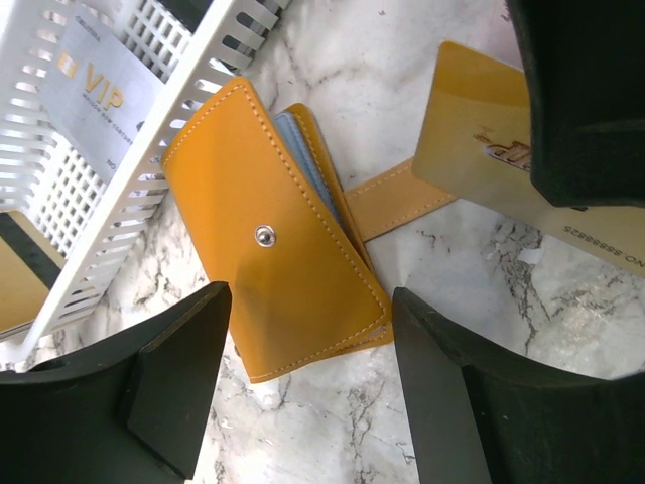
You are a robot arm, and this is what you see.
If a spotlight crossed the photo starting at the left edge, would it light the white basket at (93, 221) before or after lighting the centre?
Before
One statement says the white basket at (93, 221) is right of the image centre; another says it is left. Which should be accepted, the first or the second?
The second
